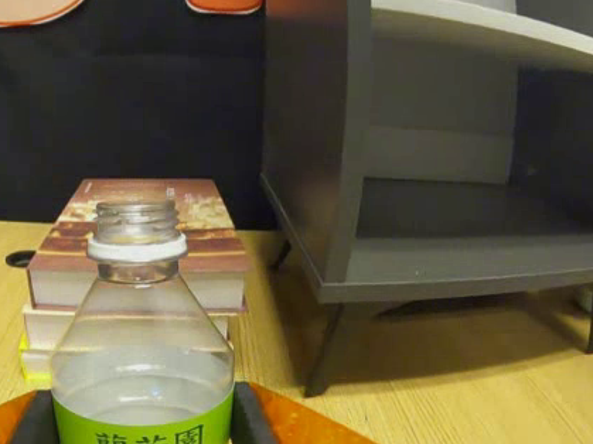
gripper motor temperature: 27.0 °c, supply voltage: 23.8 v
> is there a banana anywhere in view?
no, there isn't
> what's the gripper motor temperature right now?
27.0 °c
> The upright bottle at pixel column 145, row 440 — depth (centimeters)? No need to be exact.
12 centimeters
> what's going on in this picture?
an open clear plastic bottle with a green label sits close to the camera, with a stack of books behind it and a dark grey shelf unit on legs to the right, all on a light wood surface.
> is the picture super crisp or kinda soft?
kinda soft
